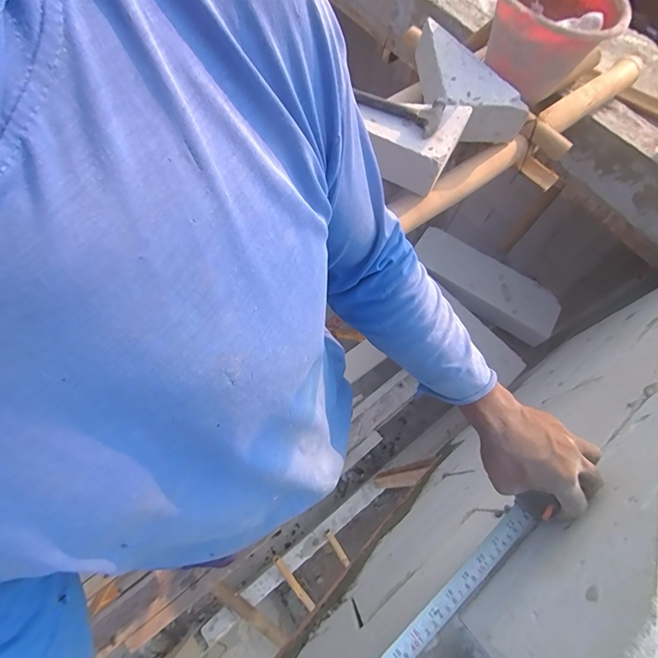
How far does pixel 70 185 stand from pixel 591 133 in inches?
53.88

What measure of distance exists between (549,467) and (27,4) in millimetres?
440

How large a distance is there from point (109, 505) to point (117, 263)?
12.4cm

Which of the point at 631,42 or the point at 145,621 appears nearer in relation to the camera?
the point at 145,621

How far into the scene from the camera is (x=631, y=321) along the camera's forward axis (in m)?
0.987

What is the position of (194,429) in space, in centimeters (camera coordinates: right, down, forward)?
(-6.6, 4.9, 18.5)

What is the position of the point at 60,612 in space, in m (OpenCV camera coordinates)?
(-0.216, 0.229, 0.306)

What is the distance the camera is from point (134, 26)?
12.5 cm

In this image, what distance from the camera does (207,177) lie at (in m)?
0.145

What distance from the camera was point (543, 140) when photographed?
36.98 inches

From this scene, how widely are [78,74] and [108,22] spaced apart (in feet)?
0.075

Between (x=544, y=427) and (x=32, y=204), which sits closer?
(x=32, y=204)

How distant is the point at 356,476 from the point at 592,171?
2.086 meters

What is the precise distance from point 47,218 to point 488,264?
5.050ft

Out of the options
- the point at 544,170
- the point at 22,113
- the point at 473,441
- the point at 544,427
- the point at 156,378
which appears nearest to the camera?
the point at 22,113

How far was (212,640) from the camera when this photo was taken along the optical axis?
1.974 meters

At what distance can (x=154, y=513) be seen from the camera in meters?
0.209

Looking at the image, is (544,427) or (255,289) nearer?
(255,289)

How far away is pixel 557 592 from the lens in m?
0.314

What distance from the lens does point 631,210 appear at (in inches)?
44.71

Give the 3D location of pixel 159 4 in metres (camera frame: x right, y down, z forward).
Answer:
(-0.061, -0.116, 0.133)

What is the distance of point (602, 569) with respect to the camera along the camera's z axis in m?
0.296

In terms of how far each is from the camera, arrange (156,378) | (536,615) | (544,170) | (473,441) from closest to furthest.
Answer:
1. (156,378)
2. (536,615)
3. (544,170)
4. (473,441)
